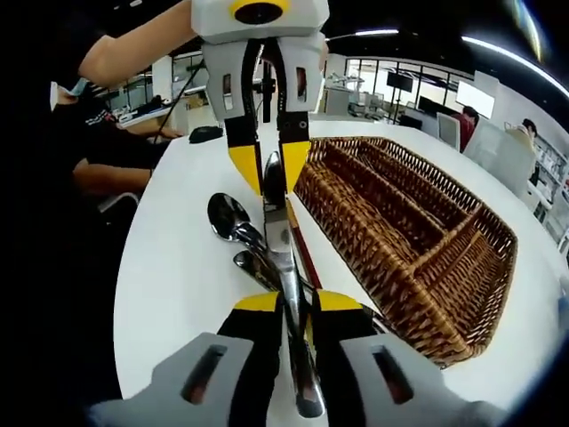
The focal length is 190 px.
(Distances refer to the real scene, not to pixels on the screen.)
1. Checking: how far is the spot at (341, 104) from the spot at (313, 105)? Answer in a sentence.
The distance is about 194.7 in.
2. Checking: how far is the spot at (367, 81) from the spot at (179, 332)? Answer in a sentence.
The distance is about 250.3 in.
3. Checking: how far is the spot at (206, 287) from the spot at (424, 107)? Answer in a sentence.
The distance is about 190.6 in.
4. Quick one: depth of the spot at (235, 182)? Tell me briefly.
Close to 11.1 in.
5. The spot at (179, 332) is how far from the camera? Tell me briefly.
Approximately 4.1 in.
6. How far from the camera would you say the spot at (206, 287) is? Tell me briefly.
Roughly 5.5 in.
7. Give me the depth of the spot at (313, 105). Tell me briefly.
Looks like 4.6 in.
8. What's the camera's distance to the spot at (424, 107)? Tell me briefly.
Around 120.8 in.
